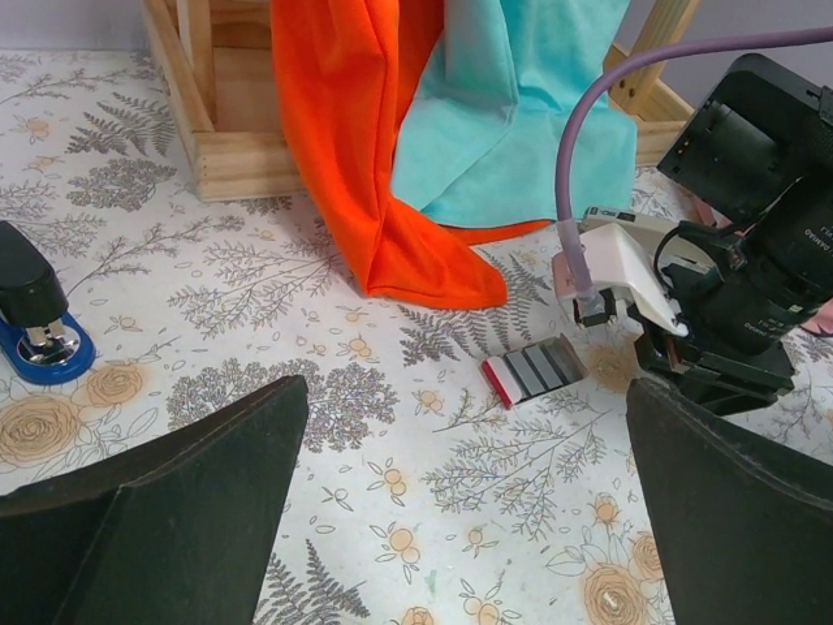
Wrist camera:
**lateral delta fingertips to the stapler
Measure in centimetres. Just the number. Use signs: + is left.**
+22.5

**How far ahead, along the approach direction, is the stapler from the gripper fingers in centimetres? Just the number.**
10.5

